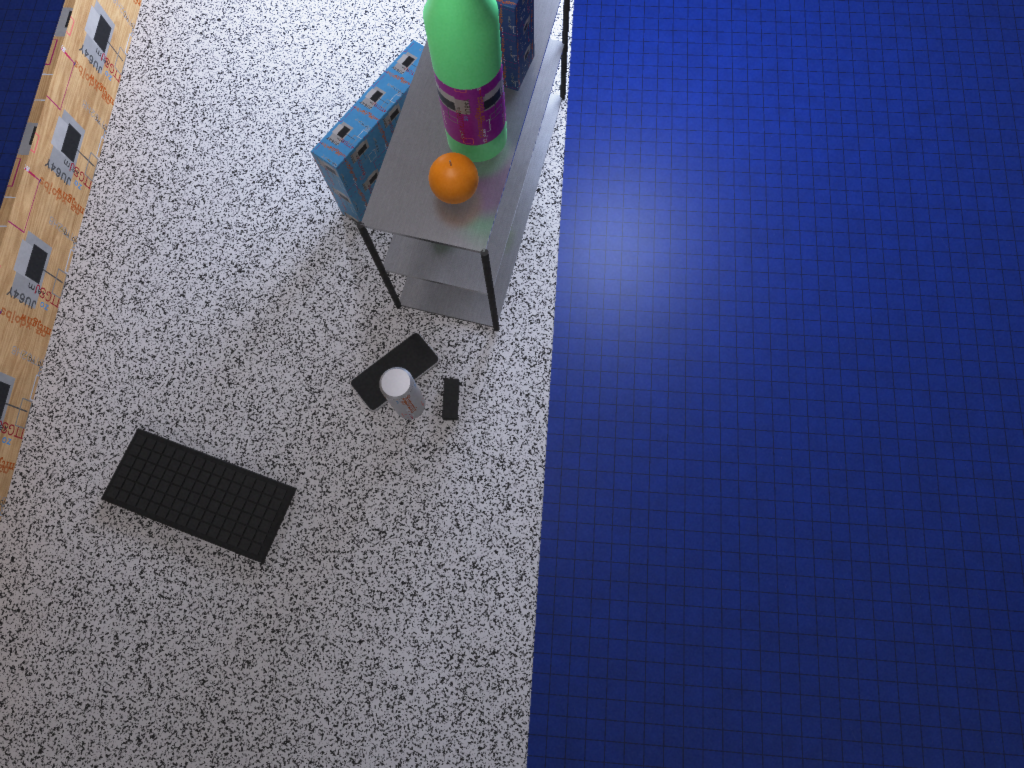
distance from camera to the phone at 400,355 = 1.27 m
the keyboard at 200,495 distance from viewpoint = 1.21 m
depth at the can at 402,392 = 1.12 m
pixel 208,485 depth (from camera) = 1.21 m
depth reading for the block at 450,399 = 1.24 m
